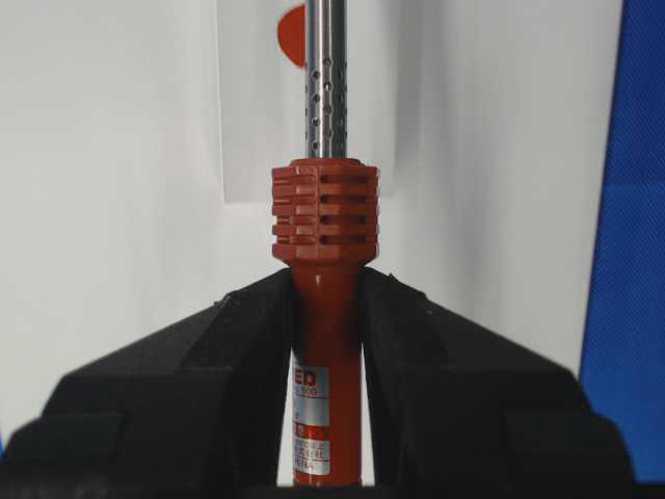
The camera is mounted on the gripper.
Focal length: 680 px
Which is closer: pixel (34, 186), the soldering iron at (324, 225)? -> soldering iron at (324, 225)
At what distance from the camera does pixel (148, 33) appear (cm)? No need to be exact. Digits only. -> 21
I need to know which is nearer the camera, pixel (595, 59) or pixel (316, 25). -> pixel (316, 25)
